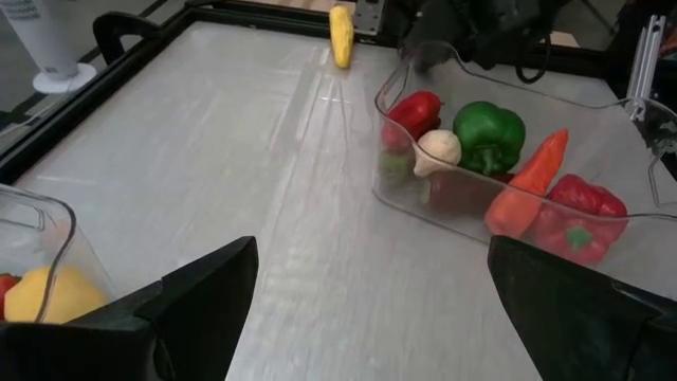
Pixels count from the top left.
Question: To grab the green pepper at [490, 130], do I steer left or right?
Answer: Going by the photo, right.

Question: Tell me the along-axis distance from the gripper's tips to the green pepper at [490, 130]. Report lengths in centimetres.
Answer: Around 23.6 cm to go.

